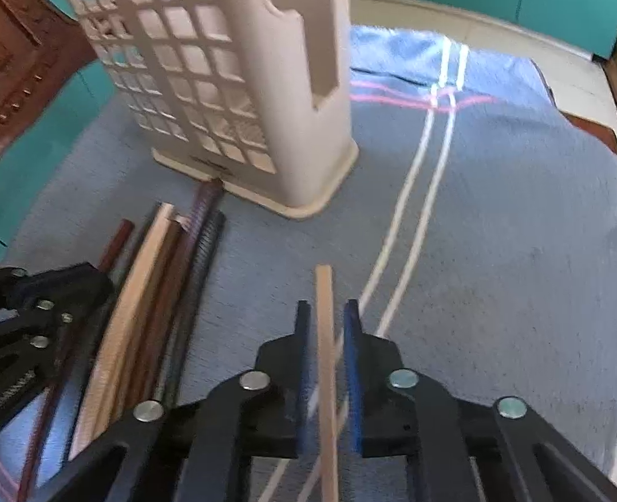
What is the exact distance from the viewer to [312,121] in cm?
14.2

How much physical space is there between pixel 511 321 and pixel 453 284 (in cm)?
3.2

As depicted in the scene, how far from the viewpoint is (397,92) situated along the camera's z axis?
0.214m

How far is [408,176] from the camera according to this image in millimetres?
180

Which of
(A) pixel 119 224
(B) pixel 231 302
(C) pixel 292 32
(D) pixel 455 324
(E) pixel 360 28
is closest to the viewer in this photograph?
(C) pixel 292 32

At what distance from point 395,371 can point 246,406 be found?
0.038m

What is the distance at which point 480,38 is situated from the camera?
993 mm

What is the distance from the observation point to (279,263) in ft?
0.555

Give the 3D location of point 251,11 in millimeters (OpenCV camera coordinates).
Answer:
(-18, -70, 85)

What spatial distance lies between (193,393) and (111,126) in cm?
20.5

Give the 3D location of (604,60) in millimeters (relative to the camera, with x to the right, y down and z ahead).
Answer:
(1192, -744, 876)

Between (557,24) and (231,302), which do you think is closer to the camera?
(231,302)

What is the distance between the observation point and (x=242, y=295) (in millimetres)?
163

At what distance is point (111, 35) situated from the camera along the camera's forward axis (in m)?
0.127

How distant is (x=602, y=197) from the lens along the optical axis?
144 mm

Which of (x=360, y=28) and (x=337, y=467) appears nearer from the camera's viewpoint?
(x=337, y=467)

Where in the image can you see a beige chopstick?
(327, 338)

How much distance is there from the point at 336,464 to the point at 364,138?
17.1 centimetres
